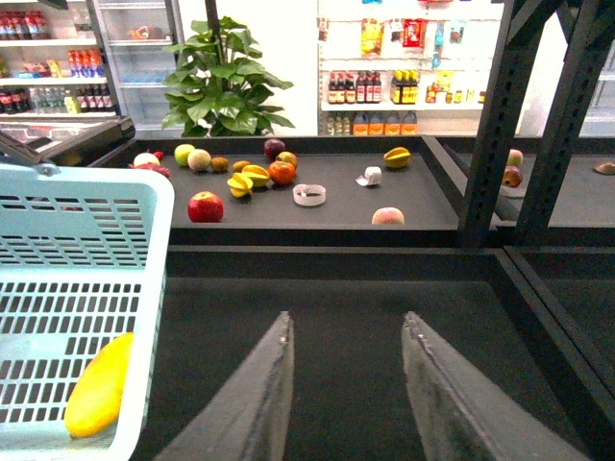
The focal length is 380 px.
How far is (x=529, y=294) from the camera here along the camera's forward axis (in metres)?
0.67

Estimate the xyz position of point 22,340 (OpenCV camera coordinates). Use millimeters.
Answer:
(-368, 136, 488)

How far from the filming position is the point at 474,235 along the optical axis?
0.79 meters

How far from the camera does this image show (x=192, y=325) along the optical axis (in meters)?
0.70

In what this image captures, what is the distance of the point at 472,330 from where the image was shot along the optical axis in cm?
67.9

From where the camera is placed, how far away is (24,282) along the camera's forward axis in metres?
0.52

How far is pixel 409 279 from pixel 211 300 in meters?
0.41

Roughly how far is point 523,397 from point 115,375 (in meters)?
0.56

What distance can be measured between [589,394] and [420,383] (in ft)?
1.85

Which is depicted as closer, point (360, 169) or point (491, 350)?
point (491, 350)

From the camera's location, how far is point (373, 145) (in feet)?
4.84

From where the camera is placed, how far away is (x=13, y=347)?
0.48 m

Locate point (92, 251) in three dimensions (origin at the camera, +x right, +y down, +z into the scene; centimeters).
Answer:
(-28.7, 2.2, 50.6)

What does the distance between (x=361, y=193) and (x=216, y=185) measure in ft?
1.54

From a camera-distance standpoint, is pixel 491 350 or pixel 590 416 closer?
pixel 590 416

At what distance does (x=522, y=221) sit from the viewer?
0.80 m

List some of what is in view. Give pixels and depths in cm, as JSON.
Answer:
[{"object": "mango", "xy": [95, 389], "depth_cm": 41.4}, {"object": "bare dark table", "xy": [365, 317], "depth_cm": 71.5}]

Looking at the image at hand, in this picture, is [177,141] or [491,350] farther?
[177,141]
